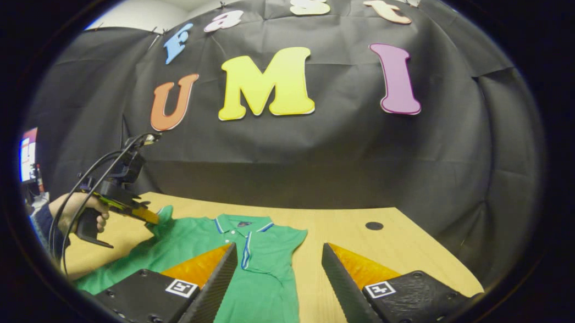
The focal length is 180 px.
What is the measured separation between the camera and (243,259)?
29.0cm

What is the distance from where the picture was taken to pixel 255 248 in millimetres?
333

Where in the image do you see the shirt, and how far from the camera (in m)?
(258, 275), 0.250 m

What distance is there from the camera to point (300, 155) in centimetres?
54.6

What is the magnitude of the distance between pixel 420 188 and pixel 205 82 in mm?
957

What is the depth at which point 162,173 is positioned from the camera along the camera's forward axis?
0.660 m

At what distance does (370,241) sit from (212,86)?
0.806m

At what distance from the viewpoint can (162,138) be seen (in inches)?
25.46

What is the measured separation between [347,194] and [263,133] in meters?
0.360

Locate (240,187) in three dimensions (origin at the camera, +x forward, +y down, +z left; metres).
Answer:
(0.608, 0.106, 0.168)

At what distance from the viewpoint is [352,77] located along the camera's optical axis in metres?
0.486

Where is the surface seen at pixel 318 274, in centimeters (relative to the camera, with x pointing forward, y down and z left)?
(25.5, 23.4, -5.9)

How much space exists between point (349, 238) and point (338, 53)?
67.4 cm

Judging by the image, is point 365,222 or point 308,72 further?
point 308,72

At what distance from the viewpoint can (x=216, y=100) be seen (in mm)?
602

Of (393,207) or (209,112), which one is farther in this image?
(209,112)

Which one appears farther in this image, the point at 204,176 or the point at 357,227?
the point at 204,176

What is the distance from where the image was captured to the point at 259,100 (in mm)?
565
